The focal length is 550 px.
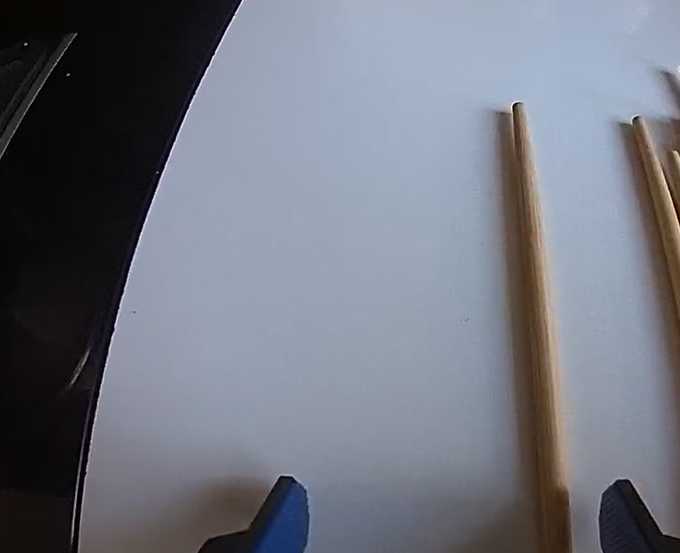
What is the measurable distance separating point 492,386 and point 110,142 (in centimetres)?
17.8

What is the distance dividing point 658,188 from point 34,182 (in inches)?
9.55

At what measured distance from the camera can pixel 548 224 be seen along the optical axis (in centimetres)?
15.6

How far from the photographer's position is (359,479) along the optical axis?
0.129 m

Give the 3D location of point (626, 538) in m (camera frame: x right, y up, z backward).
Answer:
(0.054, -0.050, -0.086)

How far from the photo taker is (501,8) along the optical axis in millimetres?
218

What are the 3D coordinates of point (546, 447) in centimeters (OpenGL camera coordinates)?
(5.0, -4.2, -12.3)

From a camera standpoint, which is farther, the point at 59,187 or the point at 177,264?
the point at 59,187

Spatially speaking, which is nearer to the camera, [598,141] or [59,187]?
[598,141]

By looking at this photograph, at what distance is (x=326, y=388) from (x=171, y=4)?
23.5cm

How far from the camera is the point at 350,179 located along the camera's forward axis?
17.7 cm

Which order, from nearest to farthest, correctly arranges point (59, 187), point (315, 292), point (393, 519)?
point (393, 519) → point (315, 292) → point (59, 187)

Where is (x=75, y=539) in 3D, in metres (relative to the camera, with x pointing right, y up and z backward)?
(-0.080, -0.071, -0.133)

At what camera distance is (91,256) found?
7.17 inches

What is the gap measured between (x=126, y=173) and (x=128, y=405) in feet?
0.303

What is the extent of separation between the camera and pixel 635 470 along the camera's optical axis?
0.380 ft

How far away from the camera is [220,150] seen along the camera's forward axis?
0.195m

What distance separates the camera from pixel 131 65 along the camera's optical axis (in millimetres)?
240

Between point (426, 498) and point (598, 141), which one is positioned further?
point (598, 141)

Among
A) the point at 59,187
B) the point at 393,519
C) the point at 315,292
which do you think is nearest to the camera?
the point at 393,519

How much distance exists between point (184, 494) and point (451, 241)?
10.3cm

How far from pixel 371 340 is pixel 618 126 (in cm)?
11.8

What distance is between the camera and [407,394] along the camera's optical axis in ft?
0.451
